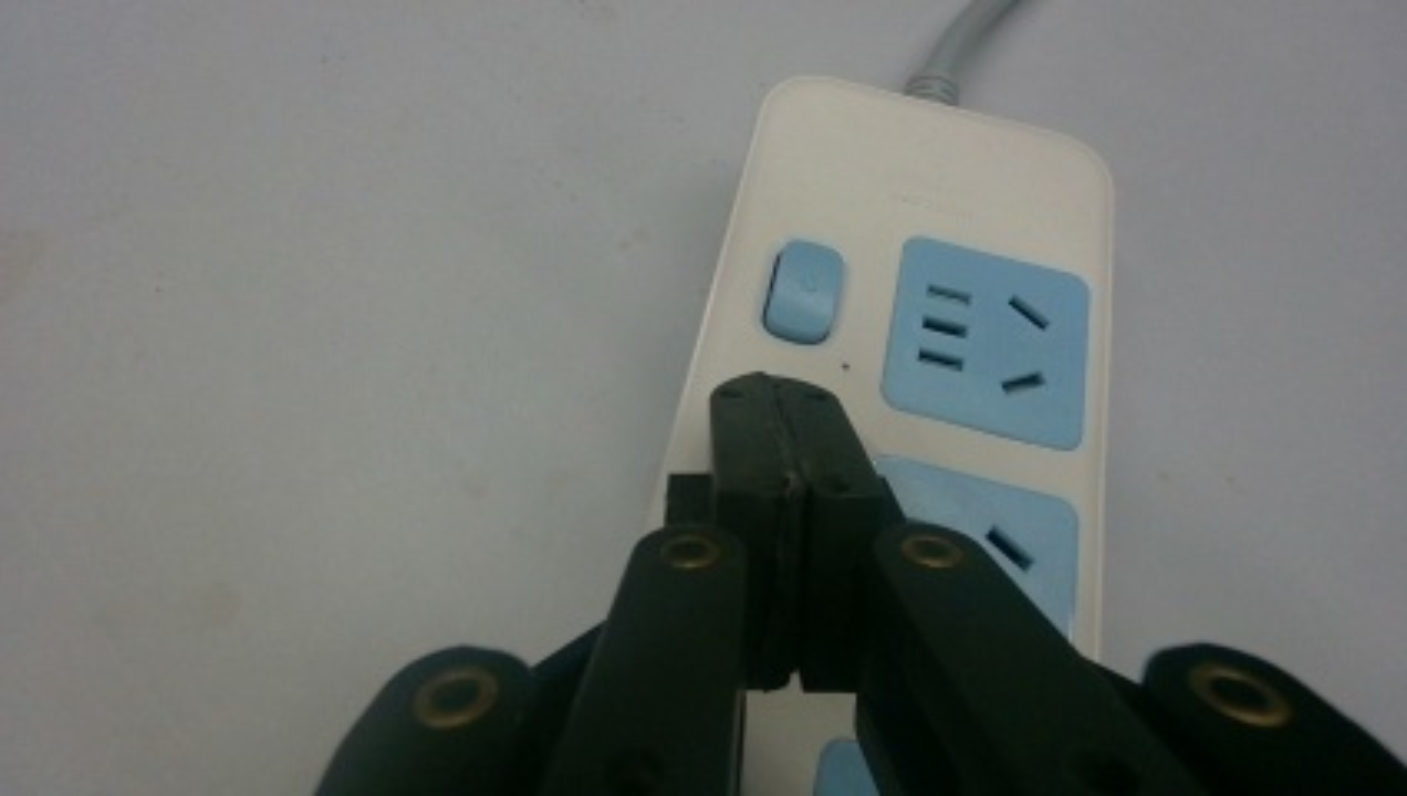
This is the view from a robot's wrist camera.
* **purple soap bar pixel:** not found
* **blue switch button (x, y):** (804,290)
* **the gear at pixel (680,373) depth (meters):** not in this picture
